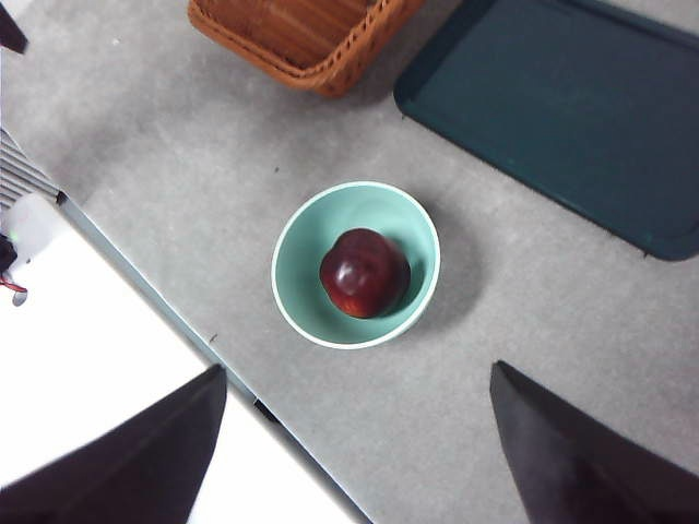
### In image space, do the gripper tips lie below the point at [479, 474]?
no

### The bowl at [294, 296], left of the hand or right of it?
left

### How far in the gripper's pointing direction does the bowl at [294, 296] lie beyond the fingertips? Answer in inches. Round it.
8 in

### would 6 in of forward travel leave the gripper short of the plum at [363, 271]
yes

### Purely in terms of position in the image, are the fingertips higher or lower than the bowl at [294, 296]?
lower

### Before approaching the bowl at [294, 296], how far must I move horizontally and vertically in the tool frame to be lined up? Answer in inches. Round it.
left: 2 in and down: 3 in

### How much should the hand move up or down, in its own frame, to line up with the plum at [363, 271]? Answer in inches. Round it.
down: 2 in

